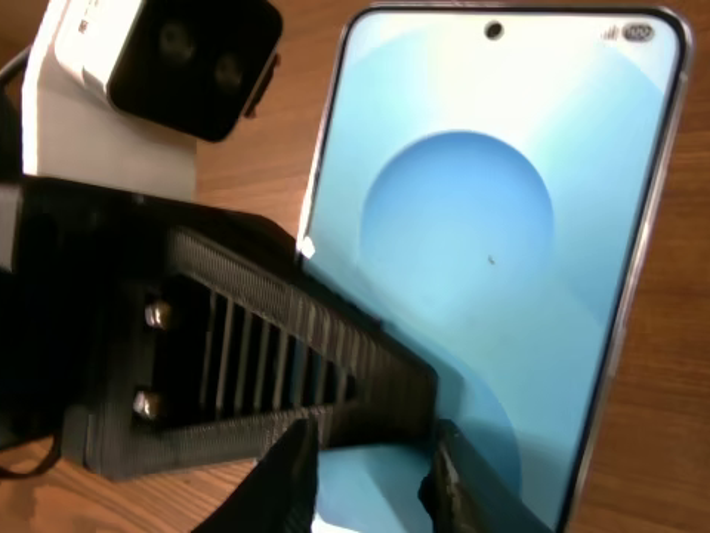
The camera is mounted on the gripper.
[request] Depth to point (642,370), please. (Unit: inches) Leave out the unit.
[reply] 11.1
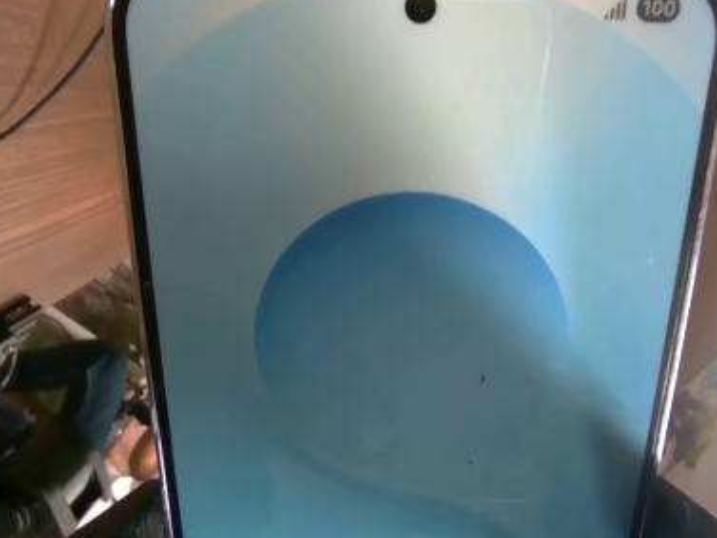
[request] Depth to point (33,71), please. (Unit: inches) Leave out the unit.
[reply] 14.6
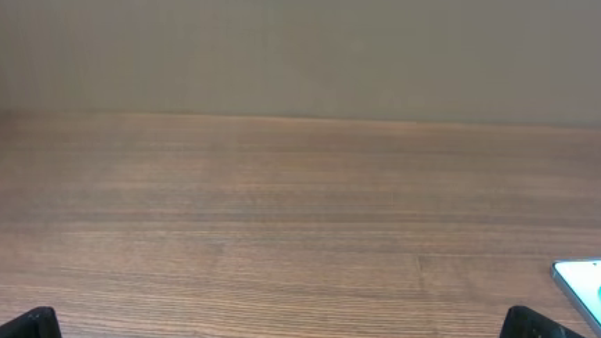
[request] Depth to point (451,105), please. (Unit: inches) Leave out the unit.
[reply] 24.6
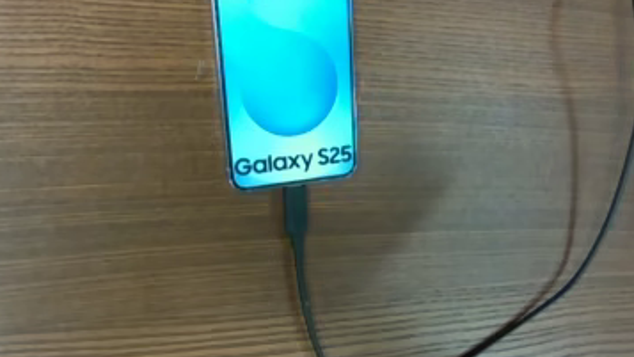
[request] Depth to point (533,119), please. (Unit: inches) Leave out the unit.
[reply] 14.3
